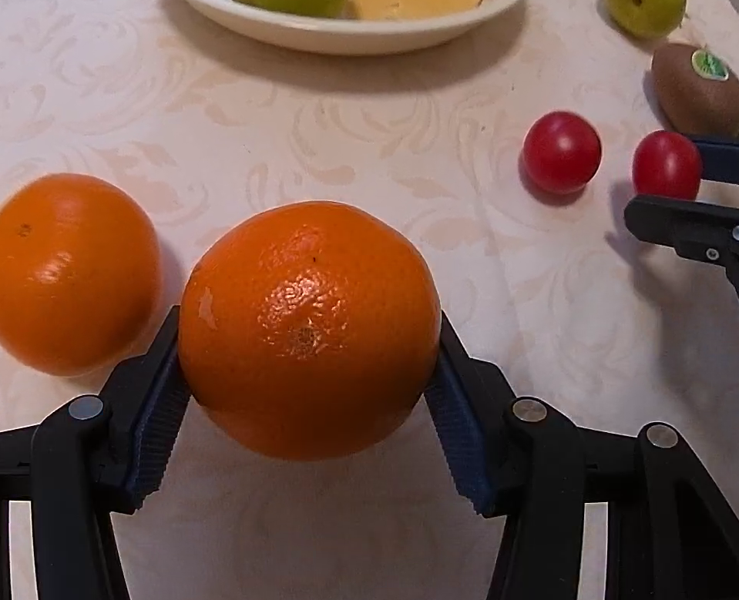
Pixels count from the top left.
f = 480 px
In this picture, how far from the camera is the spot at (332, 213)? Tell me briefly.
It's about 3.9 in away.
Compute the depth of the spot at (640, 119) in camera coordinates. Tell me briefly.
The camera is 7.8 in from the spot at (640, 119).
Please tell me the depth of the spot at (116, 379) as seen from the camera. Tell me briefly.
Roughly 3.3 in.
